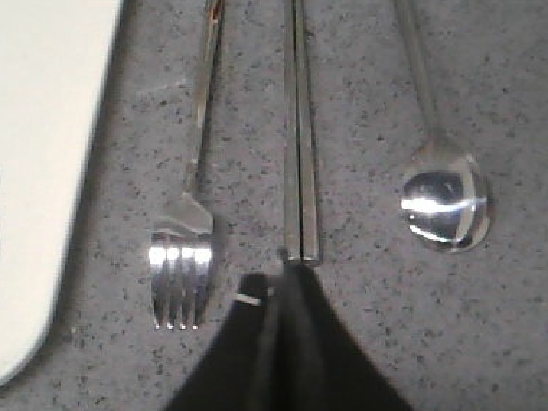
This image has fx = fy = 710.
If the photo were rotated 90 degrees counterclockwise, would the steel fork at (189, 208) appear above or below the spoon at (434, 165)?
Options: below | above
below
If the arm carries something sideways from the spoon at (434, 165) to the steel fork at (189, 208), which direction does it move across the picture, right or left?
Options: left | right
left
